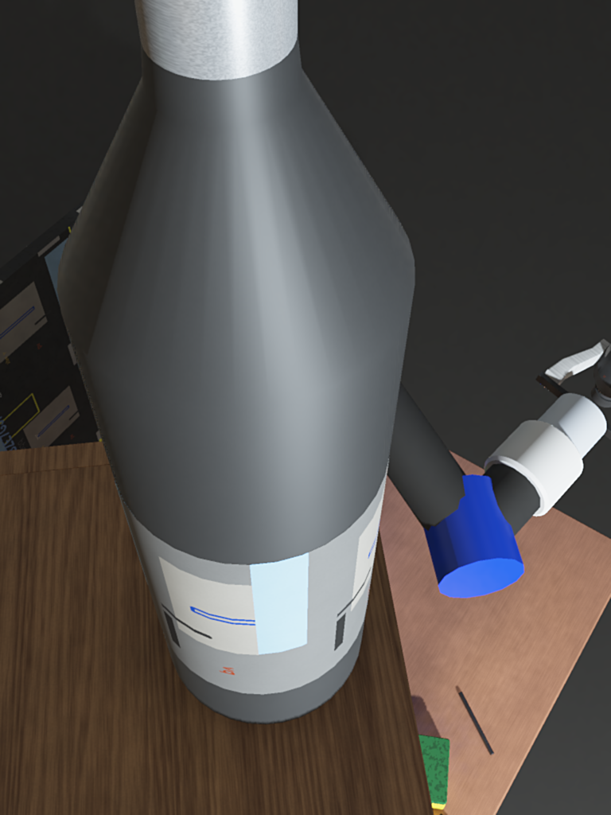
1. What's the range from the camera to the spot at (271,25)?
16.2 cm
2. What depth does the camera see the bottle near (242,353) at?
19.5 cm
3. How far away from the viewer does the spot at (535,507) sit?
84.8 cm
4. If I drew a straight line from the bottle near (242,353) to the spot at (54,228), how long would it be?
109.4 cm
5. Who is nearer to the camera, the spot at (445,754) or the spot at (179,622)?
the spot at (179,622)
